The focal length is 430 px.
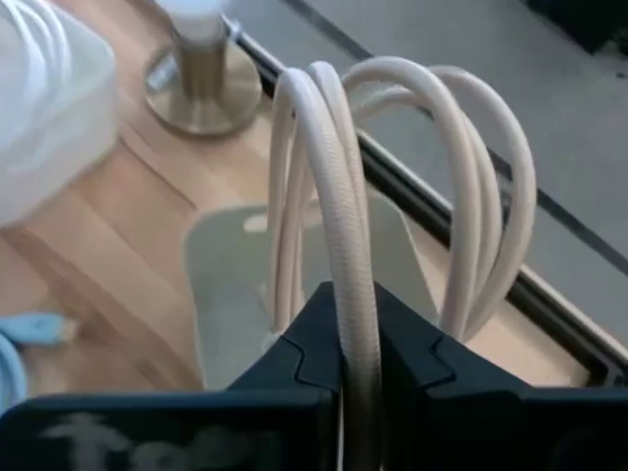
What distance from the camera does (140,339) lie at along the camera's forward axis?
27.8cm

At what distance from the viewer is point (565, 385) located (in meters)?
0.333

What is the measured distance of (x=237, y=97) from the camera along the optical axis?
0.353 meters

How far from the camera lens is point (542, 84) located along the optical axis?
189.7 cm

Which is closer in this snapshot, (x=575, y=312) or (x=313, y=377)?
(x=313, y=377)

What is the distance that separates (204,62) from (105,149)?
10.3 cm

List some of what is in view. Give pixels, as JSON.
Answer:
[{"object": "beige HDMI coil", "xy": [356, 262]}]

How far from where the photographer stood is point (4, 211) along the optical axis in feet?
0.909

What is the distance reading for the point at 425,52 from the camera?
1812mm

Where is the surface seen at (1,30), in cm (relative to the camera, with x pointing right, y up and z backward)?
(-22.0, 14.4, -29.7)

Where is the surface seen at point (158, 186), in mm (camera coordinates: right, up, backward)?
(-120, 38, -329)

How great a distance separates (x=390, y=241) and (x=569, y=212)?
1.619m

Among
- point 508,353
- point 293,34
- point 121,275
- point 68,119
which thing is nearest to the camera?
point 68,119

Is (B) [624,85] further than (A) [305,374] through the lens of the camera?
Yes

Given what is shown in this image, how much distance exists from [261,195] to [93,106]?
133mm

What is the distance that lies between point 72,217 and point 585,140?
6.713ft

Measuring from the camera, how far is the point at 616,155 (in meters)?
1.801

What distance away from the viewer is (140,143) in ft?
1.119
